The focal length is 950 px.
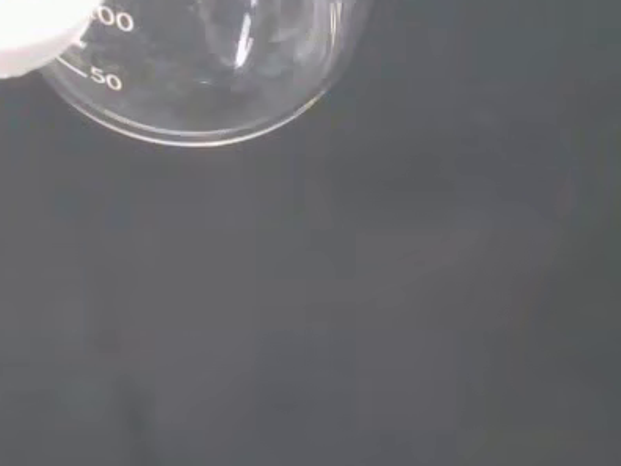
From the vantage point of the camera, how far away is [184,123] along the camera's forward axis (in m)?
0.386

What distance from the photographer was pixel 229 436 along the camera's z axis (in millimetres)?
299

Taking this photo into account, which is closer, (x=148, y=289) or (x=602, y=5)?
(x=148, y=289)

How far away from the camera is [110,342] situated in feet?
1.040

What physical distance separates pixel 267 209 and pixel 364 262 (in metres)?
0.042

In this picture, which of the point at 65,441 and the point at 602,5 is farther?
the point at 602,5

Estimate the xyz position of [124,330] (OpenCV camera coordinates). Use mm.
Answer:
(-62, 33, 320)

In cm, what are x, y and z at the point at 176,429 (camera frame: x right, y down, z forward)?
(-4.2, 6.1, 29.9)

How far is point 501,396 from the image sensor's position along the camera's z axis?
315 mm

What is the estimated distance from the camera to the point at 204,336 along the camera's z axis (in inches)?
12.65

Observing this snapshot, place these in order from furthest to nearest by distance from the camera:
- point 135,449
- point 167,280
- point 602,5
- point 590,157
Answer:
point 602,5 > point 590,157 > point 167,280 > point 135,449

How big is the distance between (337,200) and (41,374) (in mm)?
126

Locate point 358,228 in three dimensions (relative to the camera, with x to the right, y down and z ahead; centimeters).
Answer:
(1.8, -0.2, 35.5)

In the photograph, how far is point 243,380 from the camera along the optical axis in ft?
1.023

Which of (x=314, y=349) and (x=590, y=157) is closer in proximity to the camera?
(x=314, y=349)

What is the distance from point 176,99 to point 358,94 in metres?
0.076

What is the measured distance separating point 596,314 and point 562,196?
53 millimetres

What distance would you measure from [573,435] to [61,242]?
0.185 meters

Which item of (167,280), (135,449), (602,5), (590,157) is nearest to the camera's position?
(135,449)

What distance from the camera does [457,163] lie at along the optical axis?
37.9 centimetres

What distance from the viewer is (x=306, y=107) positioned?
0.394m

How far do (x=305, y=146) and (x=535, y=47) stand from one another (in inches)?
4.71

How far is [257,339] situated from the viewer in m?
0.322
